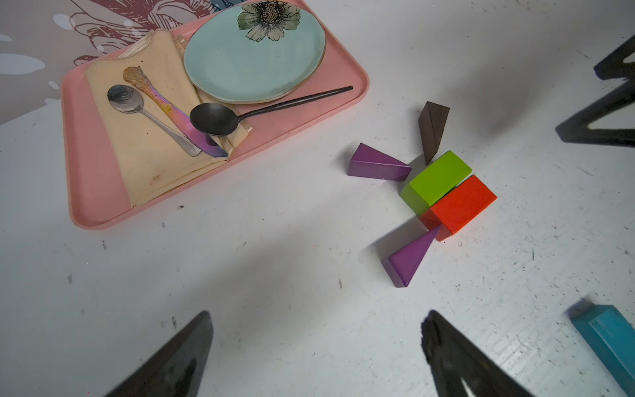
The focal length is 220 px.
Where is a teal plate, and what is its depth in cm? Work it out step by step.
Location: (254, 53)
Edge pixels: (184, 63), (325, 42)
Span in pixels = sqrt((325 - 184)**2 + (63 - 42)**2) = 143 px
Real span ~ 19.6 cm
Distance = focal length * real span / span in pixels = 220 * 19.6 / 143 = 30.2 cm
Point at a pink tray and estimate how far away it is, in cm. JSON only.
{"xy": [98, 196], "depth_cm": 25.8}
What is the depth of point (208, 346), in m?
0.093
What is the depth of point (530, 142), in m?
0.264
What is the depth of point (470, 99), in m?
0.292
